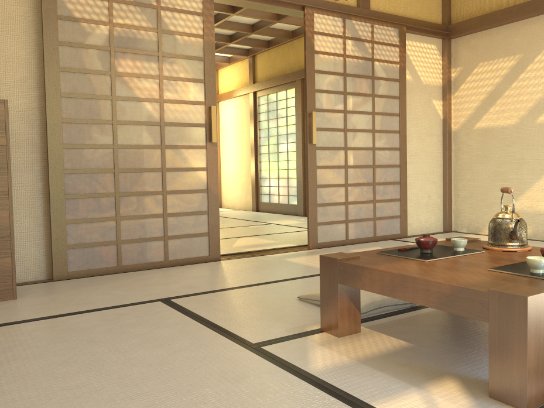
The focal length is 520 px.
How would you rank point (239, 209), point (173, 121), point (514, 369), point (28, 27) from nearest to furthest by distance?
point (514, 369)
point (28, 27)
point (173, 121)
point (239, 209)

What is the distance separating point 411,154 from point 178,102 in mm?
2808

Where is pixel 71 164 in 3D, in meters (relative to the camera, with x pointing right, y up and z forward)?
(-1.44, 0.29, 3.73)

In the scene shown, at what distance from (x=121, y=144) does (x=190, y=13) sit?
1209 mm

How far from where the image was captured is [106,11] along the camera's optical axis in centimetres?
382

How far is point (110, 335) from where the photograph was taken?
2390mm

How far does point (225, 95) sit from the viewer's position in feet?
34.4

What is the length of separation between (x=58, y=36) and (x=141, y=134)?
0.89 metres

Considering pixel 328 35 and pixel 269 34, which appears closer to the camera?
pixel 328 35

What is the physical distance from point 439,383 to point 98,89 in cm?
311

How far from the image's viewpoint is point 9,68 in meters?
3.59

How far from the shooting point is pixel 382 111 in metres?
5.35

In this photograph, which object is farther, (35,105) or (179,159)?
(179,159)

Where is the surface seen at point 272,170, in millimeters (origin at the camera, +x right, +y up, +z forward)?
(1, 601, 9333)

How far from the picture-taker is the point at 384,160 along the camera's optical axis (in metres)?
5.39

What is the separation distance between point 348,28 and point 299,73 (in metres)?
3.30

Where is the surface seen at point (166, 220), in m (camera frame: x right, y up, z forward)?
(-0.84, -0.13, 4.13)

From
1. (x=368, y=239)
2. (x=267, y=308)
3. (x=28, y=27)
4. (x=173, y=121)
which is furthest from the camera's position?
(x=368, y=239)

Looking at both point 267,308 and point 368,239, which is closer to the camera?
point 267,308

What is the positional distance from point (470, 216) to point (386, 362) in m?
4.32

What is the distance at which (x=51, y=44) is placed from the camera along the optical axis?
3623 millimetres

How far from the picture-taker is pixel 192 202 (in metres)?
4.25

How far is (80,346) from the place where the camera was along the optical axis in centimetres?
225
